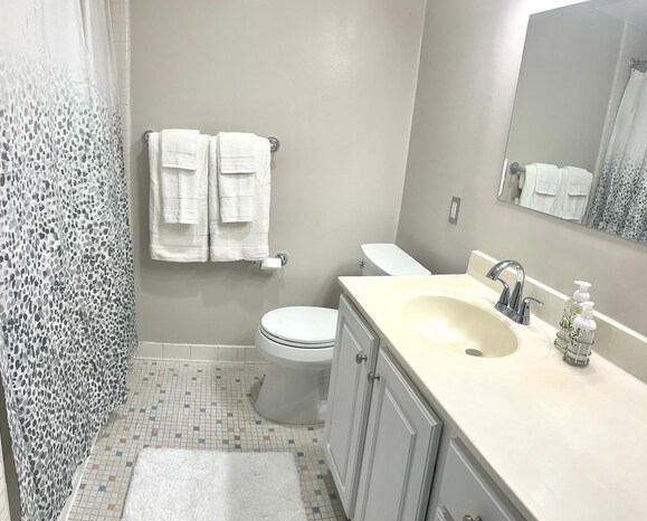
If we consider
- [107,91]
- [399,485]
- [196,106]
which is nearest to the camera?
[399,485]

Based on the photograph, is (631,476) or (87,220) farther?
(87,220)

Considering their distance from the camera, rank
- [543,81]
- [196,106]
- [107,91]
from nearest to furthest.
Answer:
1. [543,81]
2. [107,91]
3. [196,106]

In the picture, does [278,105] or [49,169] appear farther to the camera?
[278,105]

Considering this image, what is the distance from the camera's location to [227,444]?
2.05m

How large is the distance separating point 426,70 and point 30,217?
1848 millimetres

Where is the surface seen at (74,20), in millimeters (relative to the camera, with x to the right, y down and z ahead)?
(-814, -782, 1539)

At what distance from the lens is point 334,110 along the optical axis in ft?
7.83

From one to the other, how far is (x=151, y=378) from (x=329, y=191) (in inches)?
53.8

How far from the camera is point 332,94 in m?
2.37

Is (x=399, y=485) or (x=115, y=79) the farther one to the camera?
(x=115, y=79)

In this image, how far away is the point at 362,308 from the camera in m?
1.45

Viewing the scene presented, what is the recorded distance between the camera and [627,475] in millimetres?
828

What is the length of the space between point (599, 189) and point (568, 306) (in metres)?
0.33

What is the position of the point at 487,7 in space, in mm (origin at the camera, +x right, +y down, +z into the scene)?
(618, -953, 1813)

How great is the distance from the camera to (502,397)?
3.34 ft

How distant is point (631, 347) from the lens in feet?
3.88

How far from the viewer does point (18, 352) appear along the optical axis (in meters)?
1.15

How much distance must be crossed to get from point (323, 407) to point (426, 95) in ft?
5.16

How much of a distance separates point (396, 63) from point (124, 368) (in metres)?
1.95

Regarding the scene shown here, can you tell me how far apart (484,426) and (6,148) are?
1.21 meters

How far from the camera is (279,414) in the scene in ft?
7.29

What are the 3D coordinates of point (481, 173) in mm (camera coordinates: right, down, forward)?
(603, -331, 1832)
